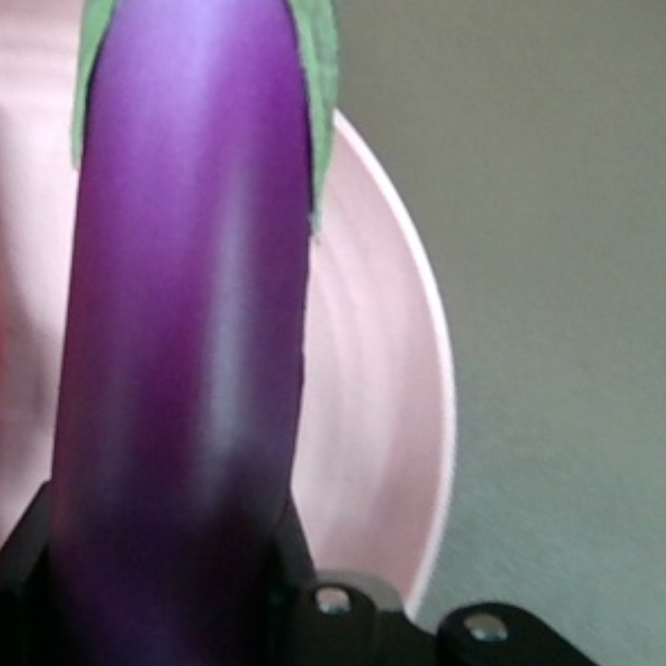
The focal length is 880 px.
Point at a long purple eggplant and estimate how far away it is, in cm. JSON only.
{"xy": [208, 30], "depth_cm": 10.6}
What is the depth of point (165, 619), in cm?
11.6
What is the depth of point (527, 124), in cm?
23.7
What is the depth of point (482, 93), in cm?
23.4
